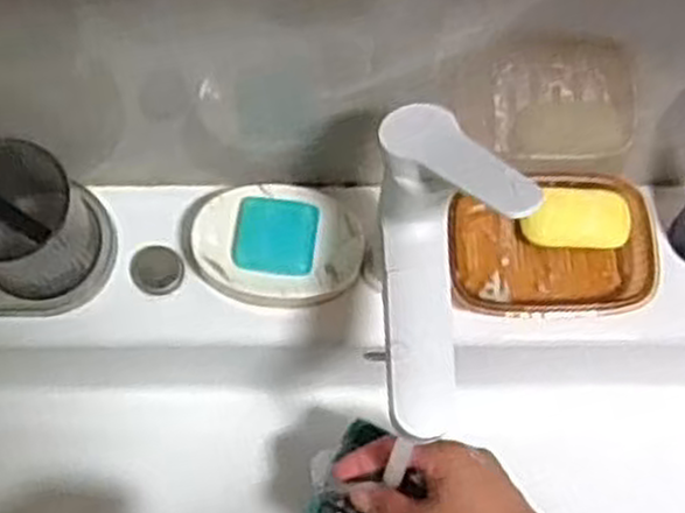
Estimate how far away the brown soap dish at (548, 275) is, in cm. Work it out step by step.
Opposite edges: (449, 253), (656, 244)
Physical span: about 14.5 cm
Span in the image = sqrt((656 - 449)^2 + (253 - 244)^2) = 207 px
Focal length: about 930 px
Depth = focal length * physical span / span in the image = 930 * 14.5 / 207 = 65.1 cm
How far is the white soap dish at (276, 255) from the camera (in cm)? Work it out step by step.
Opposite edges: (184, 247), (367, 247)
Physical span: about 12.7 cm
Span in the image = 367 - 184 = 183 px
Depth = focal length * physical span / span in the image = 930 * 12.7 / 183 = 64.5 cm
